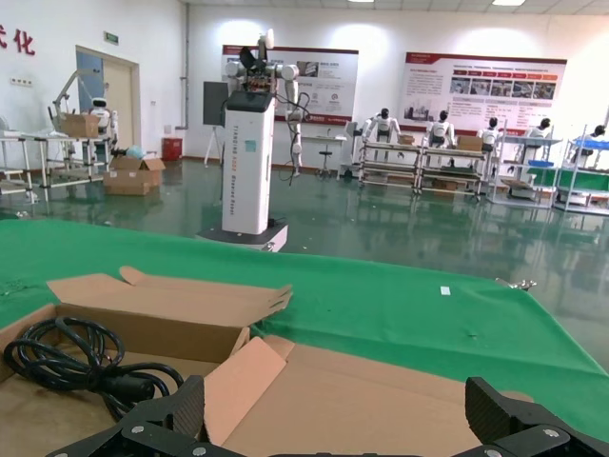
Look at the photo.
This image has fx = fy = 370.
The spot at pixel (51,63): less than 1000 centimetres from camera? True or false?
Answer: True.
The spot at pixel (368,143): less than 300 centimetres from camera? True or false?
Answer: False.
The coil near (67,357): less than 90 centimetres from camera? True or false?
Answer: True.
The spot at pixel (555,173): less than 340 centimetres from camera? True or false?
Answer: False.
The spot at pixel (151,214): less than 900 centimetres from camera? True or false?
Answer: True.
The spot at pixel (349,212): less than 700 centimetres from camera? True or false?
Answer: True.
